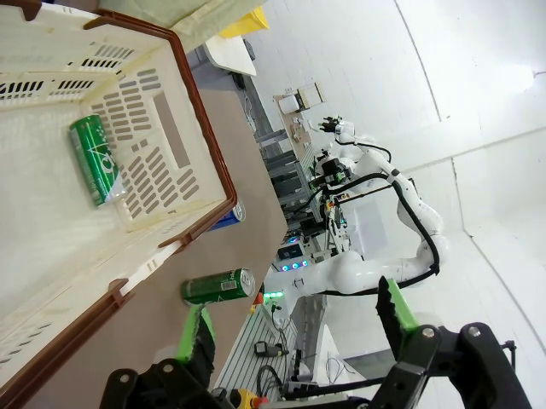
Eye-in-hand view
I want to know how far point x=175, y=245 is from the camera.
10.6 inches
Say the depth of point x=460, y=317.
110.2 inches
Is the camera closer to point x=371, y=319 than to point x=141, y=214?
No
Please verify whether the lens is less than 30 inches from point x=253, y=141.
No
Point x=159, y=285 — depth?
19.6 inches
